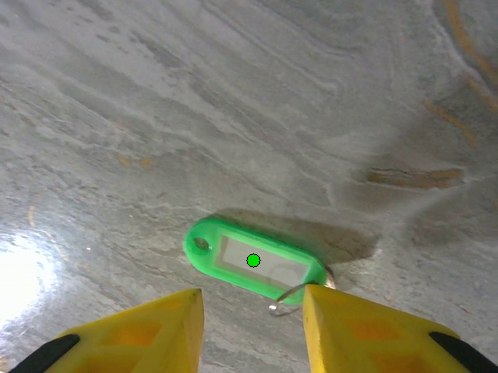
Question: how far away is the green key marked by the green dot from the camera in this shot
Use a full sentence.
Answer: The estimated depth of the green key marked by the green dot from the camera is 103 millimetres.

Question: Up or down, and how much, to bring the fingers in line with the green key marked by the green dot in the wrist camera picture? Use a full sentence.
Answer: The vertical component of the green key marked by the green dot's offset from the gripper axis, in the wrist image, is 5 millimetres up.

